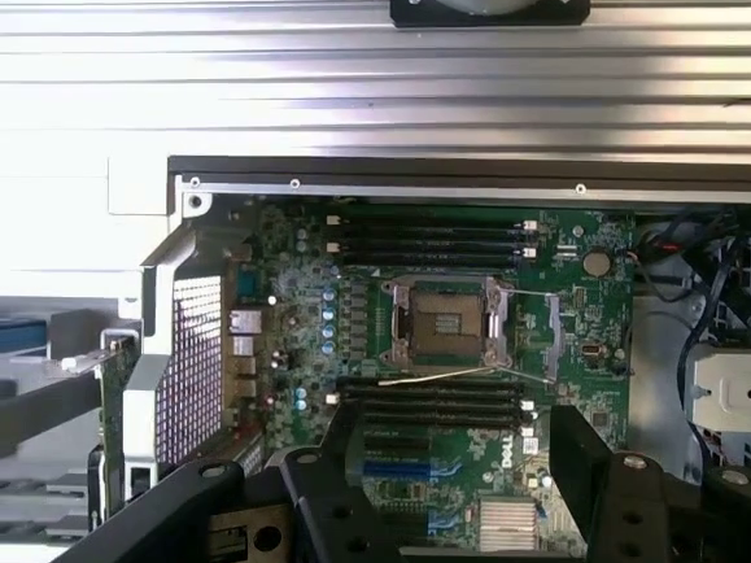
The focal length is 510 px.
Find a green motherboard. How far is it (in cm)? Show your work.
Pixel: (381, 301)
Edges: (239, 368), (627, 384)
Apparent span = √((627 − 239)² + (384 − 368)²) = 388 px
True span ≈ 30.0 cm
Distance = focal length × true span / apparent span = 510 × 30.0 / 388 = 39.4 cm
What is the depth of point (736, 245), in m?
0.351
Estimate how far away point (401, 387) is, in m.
0.399
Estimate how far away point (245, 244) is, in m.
0.377
